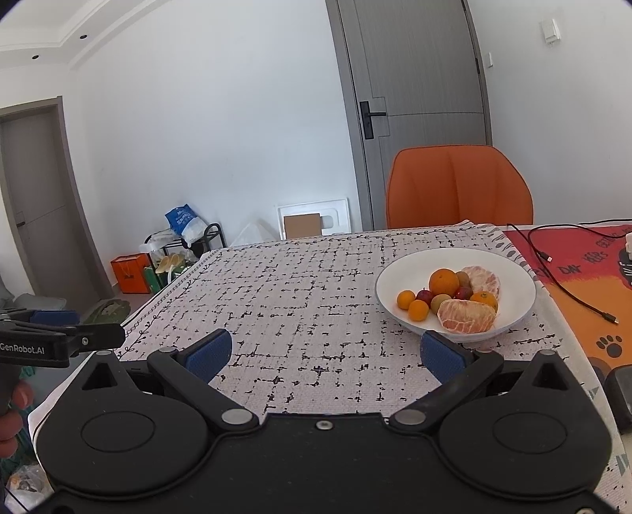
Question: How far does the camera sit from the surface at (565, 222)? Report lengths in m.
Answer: around 0.87 meters

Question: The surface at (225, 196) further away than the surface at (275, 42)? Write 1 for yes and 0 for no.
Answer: 1

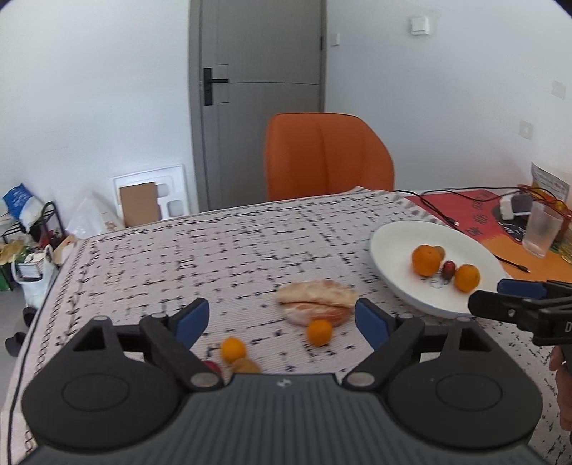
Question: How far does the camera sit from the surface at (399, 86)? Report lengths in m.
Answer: around 1.02 meters

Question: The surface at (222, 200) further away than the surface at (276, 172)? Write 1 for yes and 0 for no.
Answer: 1

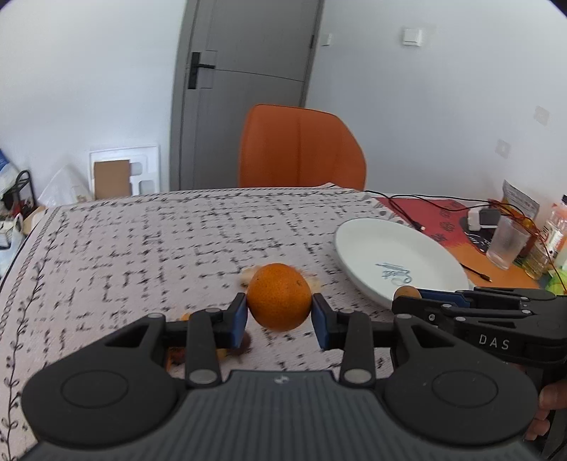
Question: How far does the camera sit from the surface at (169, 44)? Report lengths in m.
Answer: around 1.12 meters

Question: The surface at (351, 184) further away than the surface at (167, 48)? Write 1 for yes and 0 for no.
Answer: 0

